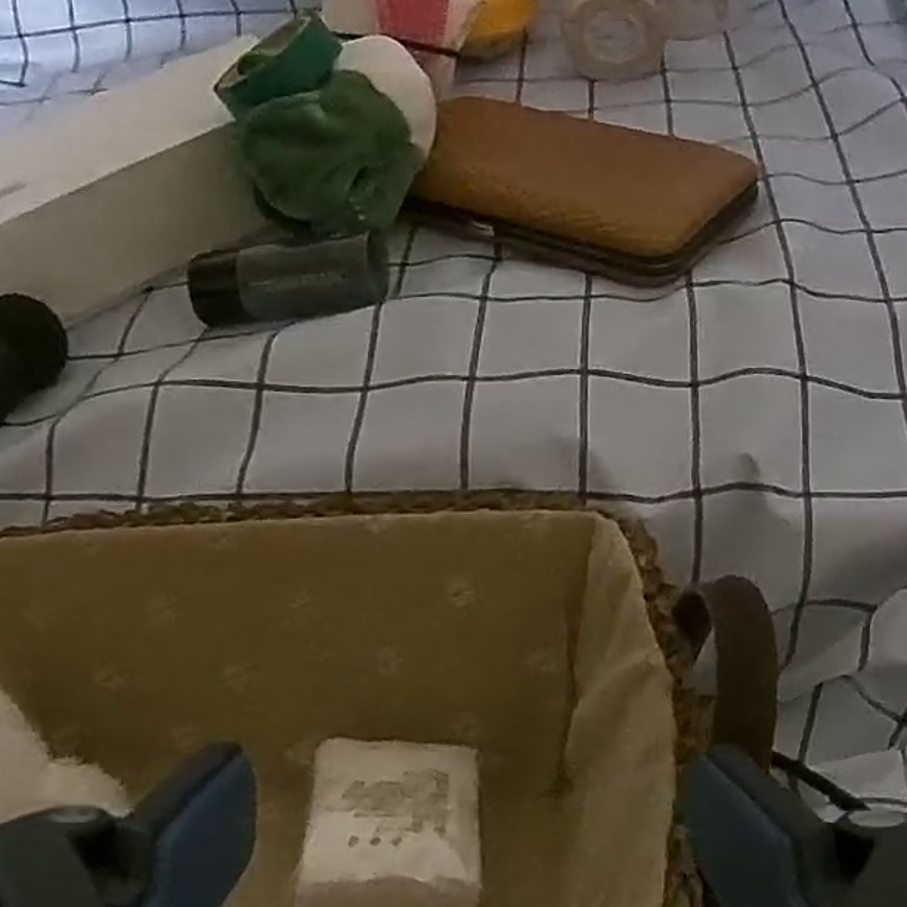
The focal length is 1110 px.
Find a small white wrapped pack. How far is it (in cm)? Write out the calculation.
Location: (392, 836)
Edge pixels: (303, 840), (480, 849)
Size in pixels = √((480 − 303)² + (849 − 840)²) = 177 px
Physical size ≈ 4.7 cm
Depth = focal length × physical size / size in pixels = 1110 × 4.7 / 177 = 29.5 cm
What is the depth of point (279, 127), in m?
0.358
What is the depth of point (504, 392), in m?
0.326
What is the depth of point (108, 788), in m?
0.302
